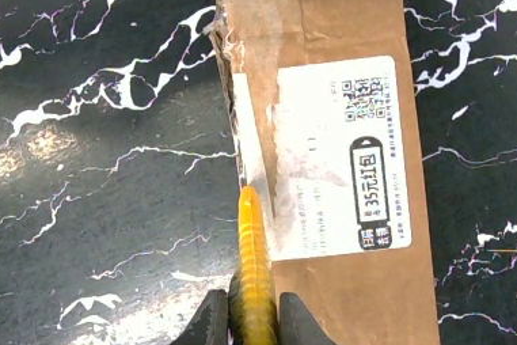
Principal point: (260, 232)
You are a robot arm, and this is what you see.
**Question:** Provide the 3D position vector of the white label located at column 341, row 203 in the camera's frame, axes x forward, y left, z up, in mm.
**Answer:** (211, -32, 12)

